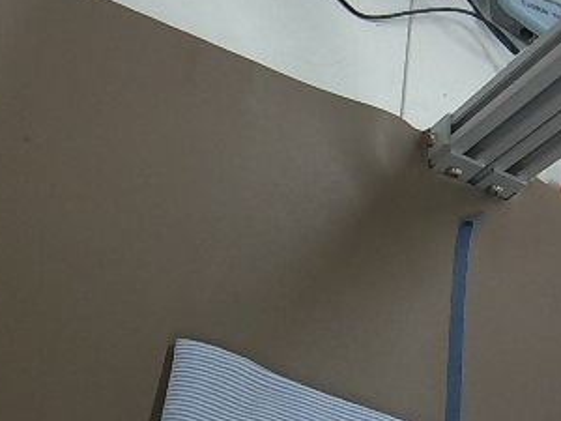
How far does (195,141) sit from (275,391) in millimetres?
154

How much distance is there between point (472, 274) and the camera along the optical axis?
0.556 meters

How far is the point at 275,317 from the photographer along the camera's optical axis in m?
0.478

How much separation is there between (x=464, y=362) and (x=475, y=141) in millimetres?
137

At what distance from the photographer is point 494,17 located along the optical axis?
85.0 cm

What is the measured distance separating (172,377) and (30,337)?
73mm

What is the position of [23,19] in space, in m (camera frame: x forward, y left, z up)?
(0.492, 0.147, 0.109)

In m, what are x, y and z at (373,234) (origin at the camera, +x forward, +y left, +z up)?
(0.535, -0.056, -0.015)

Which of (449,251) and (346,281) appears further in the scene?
(449,251)

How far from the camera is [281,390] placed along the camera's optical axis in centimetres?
45.1

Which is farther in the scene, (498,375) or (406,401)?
(498,375)

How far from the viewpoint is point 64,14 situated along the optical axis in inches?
19.97

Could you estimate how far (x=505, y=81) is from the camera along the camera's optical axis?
0.529 meters

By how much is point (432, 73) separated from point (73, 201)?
0.426m

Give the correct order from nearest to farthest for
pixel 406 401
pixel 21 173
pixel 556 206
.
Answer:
pixel 21 173 < pixel 406 401 < pixel 556 206

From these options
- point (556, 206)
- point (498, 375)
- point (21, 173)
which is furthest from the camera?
point (556, 206)

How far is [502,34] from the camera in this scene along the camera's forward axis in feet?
2.734

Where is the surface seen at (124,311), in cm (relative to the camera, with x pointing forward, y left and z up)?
(44.0, 8.0, -5.2)

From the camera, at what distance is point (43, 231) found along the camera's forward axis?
0.439 m

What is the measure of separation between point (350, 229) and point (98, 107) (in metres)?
0.166

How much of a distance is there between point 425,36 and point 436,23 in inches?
0.94

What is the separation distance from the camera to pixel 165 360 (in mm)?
438

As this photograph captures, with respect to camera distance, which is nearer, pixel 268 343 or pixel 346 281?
pixel 268 343
